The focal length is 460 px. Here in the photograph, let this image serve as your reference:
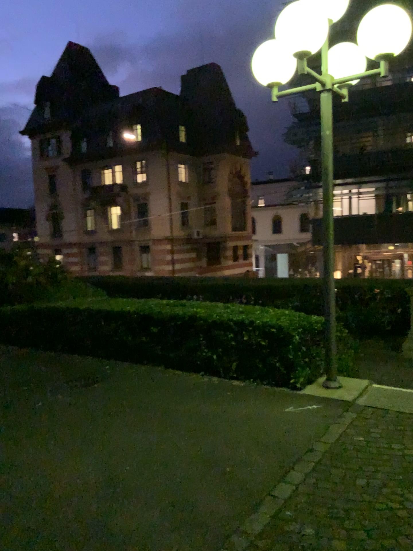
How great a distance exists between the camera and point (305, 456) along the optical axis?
3.42 m

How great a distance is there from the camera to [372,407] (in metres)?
4.39

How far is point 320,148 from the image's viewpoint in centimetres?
491

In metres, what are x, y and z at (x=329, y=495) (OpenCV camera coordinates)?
(0.78, 1.43, 2.90)

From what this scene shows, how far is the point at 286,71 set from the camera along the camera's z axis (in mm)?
4434

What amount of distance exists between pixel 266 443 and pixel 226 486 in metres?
0.72

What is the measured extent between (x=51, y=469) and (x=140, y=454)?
2.13 ft

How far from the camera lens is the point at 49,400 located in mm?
4922

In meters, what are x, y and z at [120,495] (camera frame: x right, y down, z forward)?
(-0.55, 1.46, 2.97)

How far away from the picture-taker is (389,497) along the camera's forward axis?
2.87 m

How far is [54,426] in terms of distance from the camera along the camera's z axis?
4.20m

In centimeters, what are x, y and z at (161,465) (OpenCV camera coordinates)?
(-32, 143, 337)

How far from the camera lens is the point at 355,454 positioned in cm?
345

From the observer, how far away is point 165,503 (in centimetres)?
285
